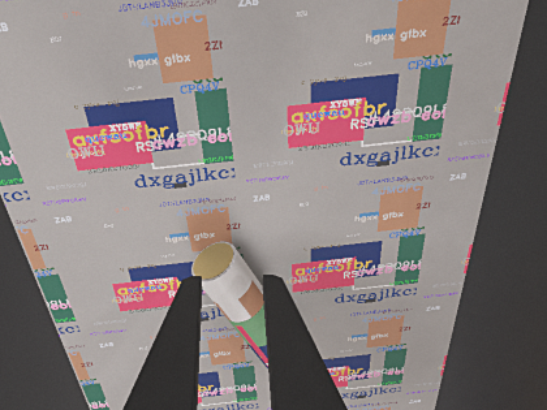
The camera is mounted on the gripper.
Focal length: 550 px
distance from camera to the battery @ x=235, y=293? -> Roughly 15.6 centimetres
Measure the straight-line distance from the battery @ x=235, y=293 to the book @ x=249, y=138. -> Roughly 4.5 centimetres
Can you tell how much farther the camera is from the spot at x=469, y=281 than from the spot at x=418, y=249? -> Roughly 3.5 centimetres
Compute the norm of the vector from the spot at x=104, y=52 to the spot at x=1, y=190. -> Roughly 5.0 centimetres
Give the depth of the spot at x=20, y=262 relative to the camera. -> Roughly 17.6 centimetres
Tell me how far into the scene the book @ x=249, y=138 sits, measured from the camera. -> Roughly 14.1 centimetres
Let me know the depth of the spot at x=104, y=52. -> Roughly 12.1 centimetres
